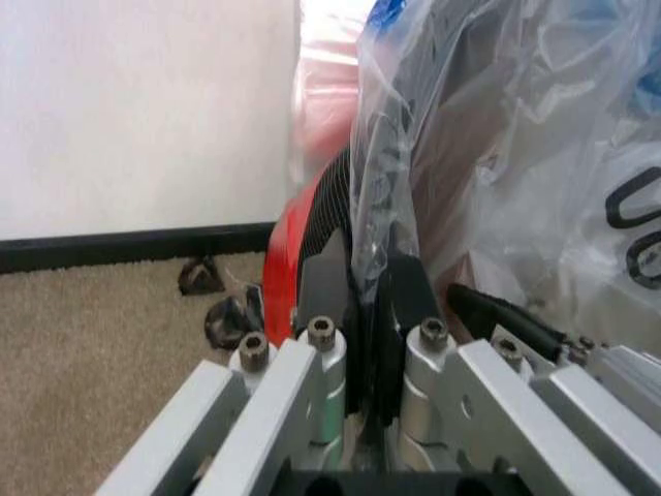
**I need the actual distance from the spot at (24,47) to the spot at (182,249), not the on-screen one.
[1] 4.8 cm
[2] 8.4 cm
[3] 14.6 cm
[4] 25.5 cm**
4

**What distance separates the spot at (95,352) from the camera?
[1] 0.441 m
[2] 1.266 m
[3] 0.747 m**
1

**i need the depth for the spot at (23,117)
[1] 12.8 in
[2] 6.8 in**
1

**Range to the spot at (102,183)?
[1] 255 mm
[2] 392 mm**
2

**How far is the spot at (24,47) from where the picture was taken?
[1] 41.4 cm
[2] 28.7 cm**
2

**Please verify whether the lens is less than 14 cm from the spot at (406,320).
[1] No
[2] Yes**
2

